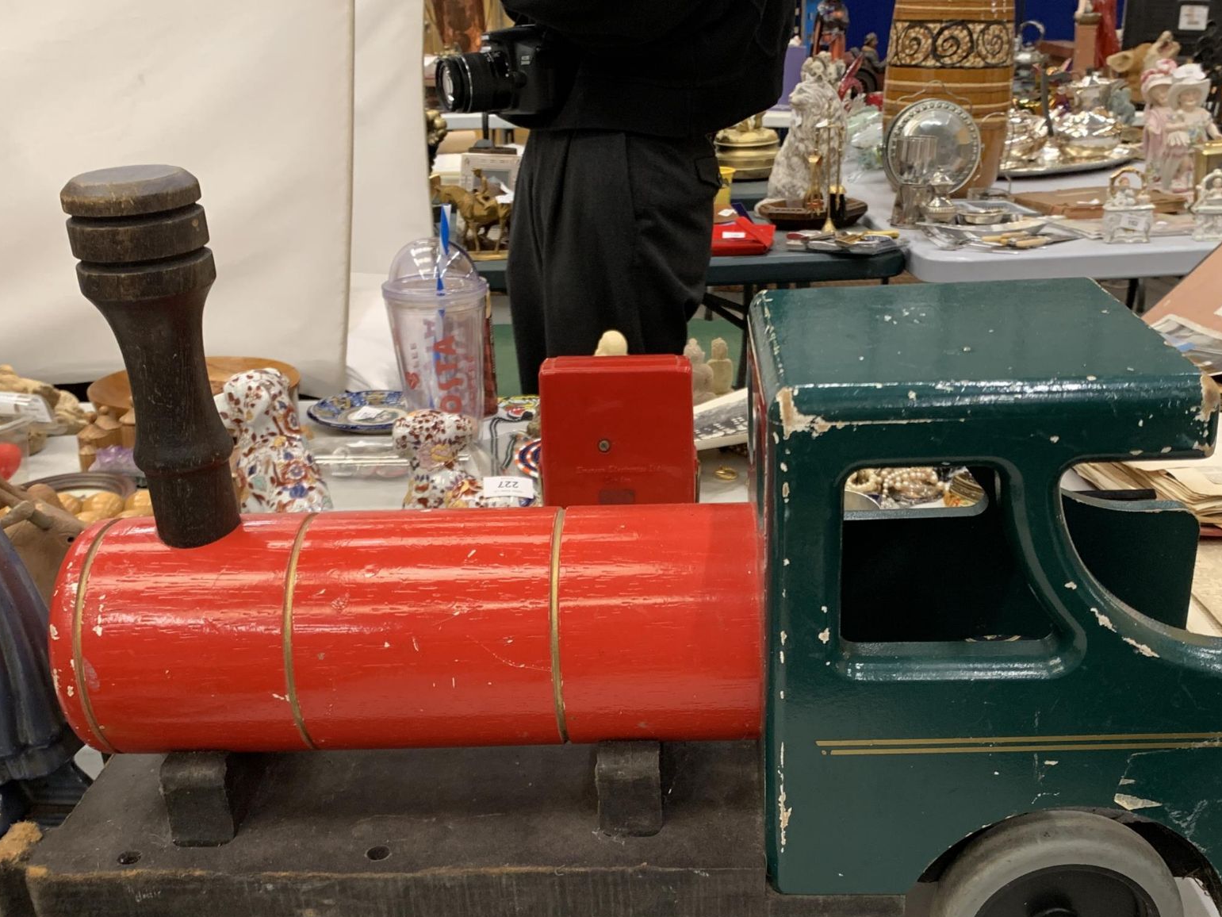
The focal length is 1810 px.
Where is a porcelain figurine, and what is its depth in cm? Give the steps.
Location: (803, 132)
Opposite edges: (782, 201), (823, 61)
Size in pixels = √((823 − 782)² + (201 − 61)²) = 146 px
Actual size ≈ 22.9 cm
Depth = focal length × actual size ÷ size in pixels = 1810 × 22.9 ÷ 146 = 283.9 cm
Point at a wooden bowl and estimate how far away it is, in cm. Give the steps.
Location: (214, 375)
Opposite edges: (85, 393), (295, 366)
Size in pixels = √((295 − 85)² + (393 − 366)²) = 212 px
Actual size ≈ 23.9 cm
Depth = focal length × actual size ÷ size in pixels = 1810 × 23.9 ÷ 212 = 204.1 cm
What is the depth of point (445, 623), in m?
1.408
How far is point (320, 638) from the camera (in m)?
1.409
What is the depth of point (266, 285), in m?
2.342
